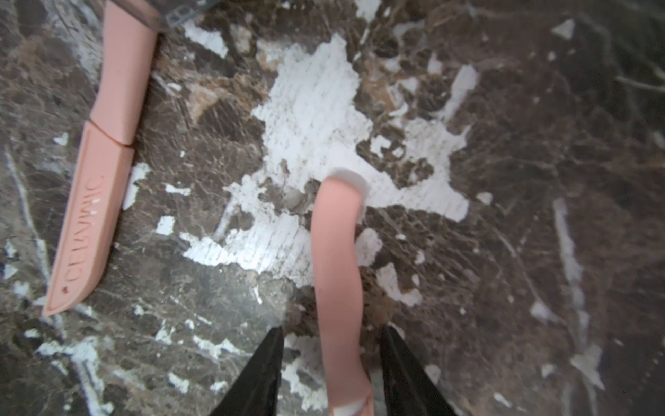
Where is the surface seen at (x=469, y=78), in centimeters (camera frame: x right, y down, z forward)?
(5.3, -4.6, 8.8)

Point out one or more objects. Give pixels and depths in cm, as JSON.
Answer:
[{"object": "marble tabletop", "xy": [540, 216], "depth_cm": 9.1}, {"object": "salmon pink fruit knife", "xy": [336, 259], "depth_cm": 9.2}]

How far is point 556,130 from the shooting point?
88mm

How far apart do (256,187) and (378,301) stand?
69 mm

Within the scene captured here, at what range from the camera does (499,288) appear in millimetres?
94

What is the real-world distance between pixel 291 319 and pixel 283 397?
35 millimetres

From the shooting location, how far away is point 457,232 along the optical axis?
0.09m

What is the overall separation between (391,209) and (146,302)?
0.387 ft

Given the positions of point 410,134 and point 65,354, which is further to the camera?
point 65,354

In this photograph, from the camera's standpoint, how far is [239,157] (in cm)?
9.8

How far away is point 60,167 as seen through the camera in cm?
10.6

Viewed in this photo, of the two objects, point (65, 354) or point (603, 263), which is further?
point (65, 354)

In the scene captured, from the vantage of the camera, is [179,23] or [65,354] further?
[65,354]

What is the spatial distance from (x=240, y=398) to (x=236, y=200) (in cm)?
6.5

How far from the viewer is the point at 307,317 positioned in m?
0.10

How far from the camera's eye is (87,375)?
0.12 m

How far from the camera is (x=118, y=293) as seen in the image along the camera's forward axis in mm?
109

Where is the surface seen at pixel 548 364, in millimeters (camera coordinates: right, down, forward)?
(90, 60, 95)
